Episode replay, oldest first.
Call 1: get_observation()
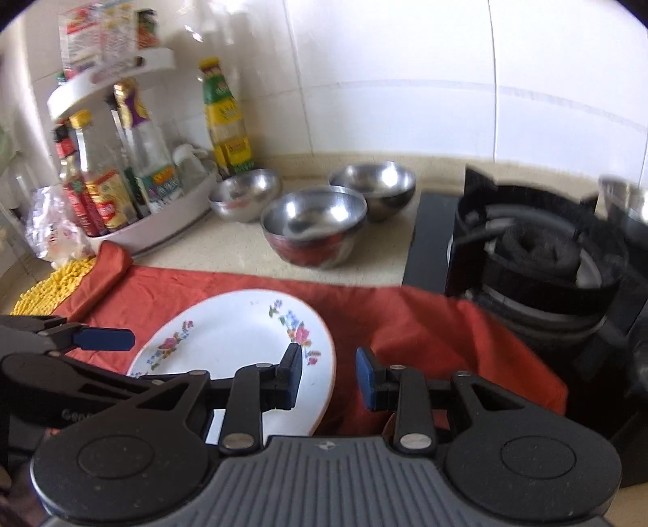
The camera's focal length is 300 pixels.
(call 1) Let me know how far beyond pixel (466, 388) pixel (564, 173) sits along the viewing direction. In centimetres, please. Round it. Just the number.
30
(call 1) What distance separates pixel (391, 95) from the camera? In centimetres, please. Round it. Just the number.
42
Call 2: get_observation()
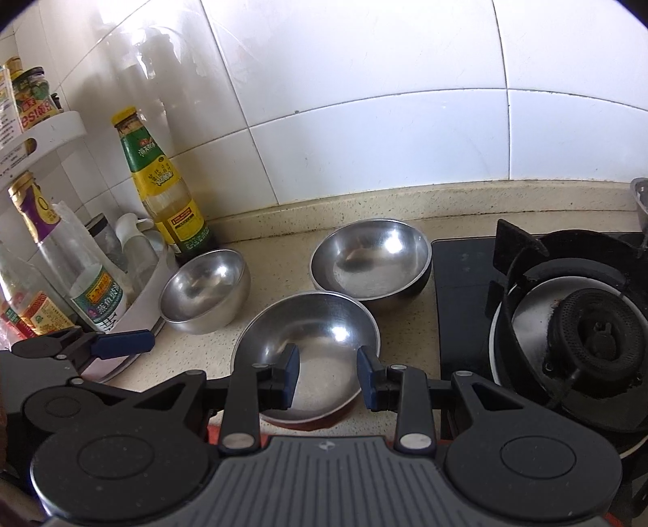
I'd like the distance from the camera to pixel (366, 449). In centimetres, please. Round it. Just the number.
5
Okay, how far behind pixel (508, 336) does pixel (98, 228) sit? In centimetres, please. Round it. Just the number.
26
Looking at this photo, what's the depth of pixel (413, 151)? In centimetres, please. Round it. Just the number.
35
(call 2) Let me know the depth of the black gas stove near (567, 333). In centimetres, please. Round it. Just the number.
18
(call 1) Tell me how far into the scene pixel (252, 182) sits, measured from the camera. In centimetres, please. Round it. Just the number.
47
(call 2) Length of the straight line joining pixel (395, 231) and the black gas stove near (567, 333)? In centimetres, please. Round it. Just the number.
20
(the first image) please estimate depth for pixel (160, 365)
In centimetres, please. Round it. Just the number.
22
